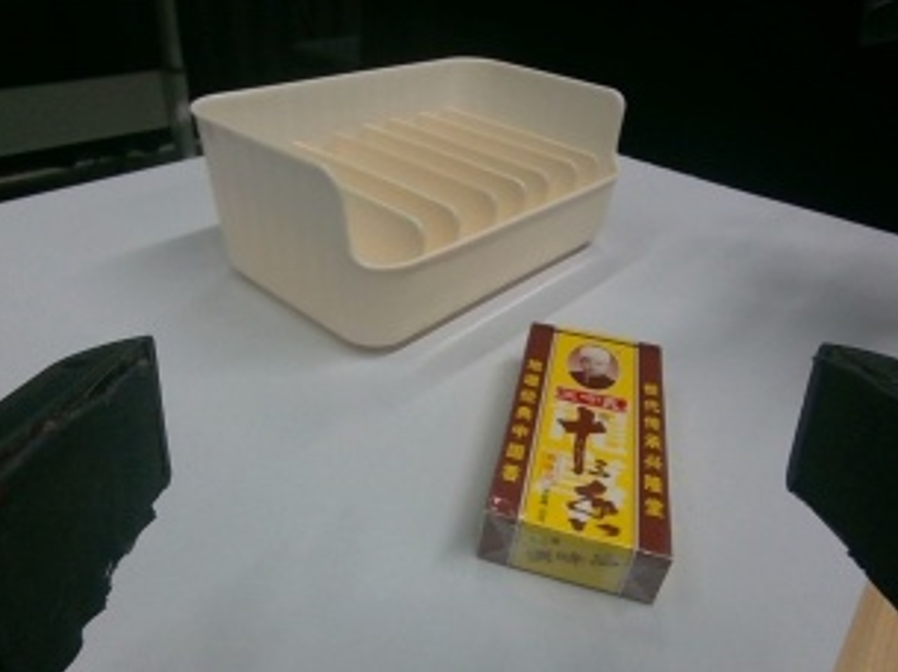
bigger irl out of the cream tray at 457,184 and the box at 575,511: the cream tray
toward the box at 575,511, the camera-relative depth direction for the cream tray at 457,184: closer
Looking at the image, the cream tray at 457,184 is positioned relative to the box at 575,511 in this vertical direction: up.
